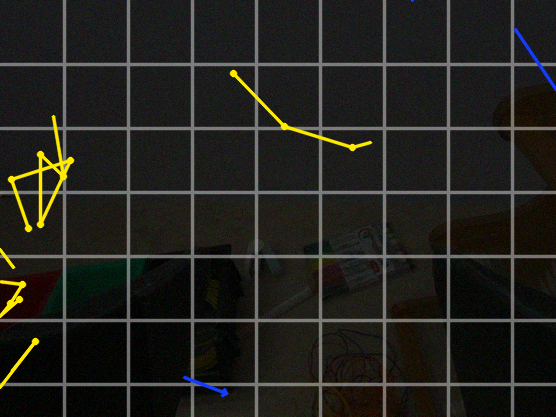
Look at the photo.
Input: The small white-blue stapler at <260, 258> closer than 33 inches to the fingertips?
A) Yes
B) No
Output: A)
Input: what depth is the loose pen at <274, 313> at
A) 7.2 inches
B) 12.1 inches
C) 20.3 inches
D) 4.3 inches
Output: C)
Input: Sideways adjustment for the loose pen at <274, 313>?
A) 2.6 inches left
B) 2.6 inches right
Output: A)
